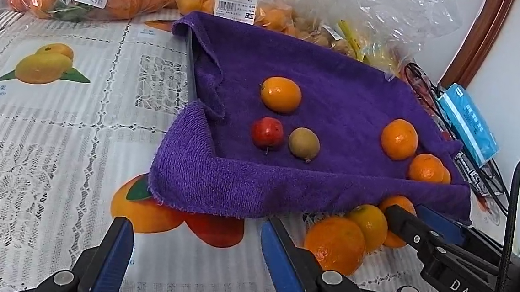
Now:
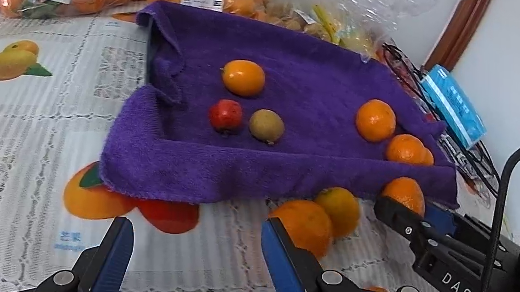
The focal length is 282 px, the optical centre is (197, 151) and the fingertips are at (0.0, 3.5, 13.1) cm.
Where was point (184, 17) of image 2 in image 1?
[220, 29]
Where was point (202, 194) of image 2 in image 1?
[250, 210]
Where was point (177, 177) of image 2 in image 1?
[228, 193]
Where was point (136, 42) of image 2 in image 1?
[172, 52]
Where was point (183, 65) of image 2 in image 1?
[222, 78]
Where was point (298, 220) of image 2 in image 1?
[337, 235]
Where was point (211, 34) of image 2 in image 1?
[245, 47]
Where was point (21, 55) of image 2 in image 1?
[55, 58]
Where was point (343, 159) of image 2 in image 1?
[373, 178]
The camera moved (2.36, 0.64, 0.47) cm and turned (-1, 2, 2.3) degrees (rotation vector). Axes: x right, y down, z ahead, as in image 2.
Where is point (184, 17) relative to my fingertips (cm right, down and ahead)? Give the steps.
In image 1: (220, 29)
Lens distortion: too large to triangulate
Depth by eye ≈ 27.5 cm
Right of the camera ≈ -1.4 cm
Down from the camera ≈ -14.2 cm
Offset = (right, down, depth) - fingertips = (-1.4, -14.2, 27.5) - (0.0, 3.5, 13.1) = (-1.4, -17.7, 14.4) cm
Would the fingertips close on that exact spot? no
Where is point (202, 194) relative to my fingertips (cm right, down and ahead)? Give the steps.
In image 1: (250, 210)
Lens distortion: small
Corrected for the turn = (250, 210) rotated by (1, -2, -2.3) degrees = (242, 203)
Parallax in x = 242 - 202 = 40 px
Pixels from centre = 242 - 197 = 45 px
Depth = (focal length · move right - pixels from centre · move ahead) / parallax = (282 · 2.36 - 45 · 0.47) / 40 = (665.52 - 21.15) / 40 = 644.37 / 40 = 16.1 cm
Right of the camera = (x - centre x) · depth / focal length = (202 - 197) · 16.1 / 282 = 0.3 cm
Down from the camera = (y - centre y) · depth / focal length = (194 - 151) · 16.1 / 282 = 2.5 cm
Offset = (right, down, depth) - fingertips = (0.3, 2.5, 16.1) - (0.0, 3.5, 13.1) = (0.3, -1.0, 3.0) cm
Would the fingertips close on that exact spot? no
